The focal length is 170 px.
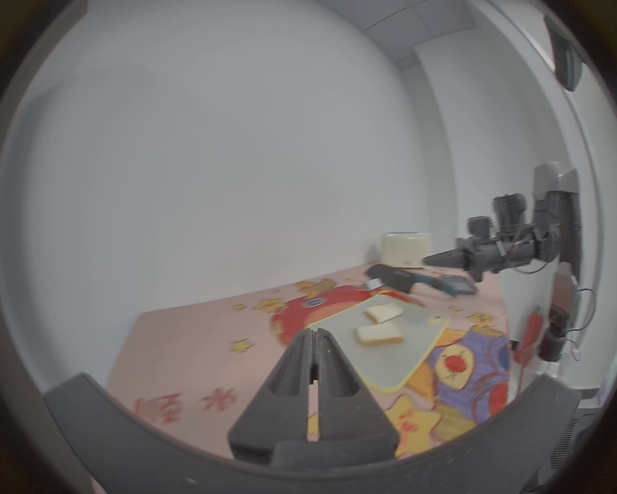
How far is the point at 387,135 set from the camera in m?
0.88

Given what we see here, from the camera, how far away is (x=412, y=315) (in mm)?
320

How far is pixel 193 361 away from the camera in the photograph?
0.668 ft

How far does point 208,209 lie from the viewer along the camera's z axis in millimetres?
428

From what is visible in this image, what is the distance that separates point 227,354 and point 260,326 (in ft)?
0.32

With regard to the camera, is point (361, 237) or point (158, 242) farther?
point (361, 237)

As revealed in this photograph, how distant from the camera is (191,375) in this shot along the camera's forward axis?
0.569 ft

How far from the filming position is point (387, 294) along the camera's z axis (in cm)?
45.5

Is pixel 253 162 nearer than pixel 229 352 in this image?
No

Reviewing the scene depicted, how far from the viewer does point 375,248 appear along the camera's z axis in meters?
0.86

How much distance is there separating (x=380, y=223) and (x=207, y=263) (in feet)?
2.70

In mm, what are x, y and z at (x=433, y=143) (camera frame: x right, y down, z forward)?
(1023, -886, 1071)

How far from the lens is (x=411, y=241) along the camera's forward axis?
67.3 cm

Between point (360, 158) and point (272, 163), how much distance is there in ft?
1.55

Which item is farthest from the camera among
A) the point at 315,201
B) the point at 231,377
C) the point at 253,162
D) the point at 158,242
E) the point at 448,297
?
the point at 315,201

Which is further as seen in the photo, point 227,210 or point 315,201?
point 315,201

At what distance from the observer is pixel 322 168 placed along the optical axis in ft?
2.09

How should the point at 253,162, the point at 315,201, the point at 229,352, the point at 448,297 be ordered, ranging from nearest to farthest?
the point at 229,352, the point at 448,297, the point at 253,162, the point at 315,201

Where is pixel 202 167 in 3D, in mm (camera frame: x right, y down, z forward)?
(-321, -237, 406)

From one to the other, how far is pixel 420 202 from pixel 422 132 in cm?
65.3

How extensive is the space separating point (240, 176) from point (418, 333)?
1.994 ft

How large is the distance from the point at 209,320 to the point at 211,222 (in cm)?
26.9

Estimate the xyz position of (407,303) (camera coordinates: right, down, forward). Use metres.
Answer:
(0.244, 0.142, 0.381)
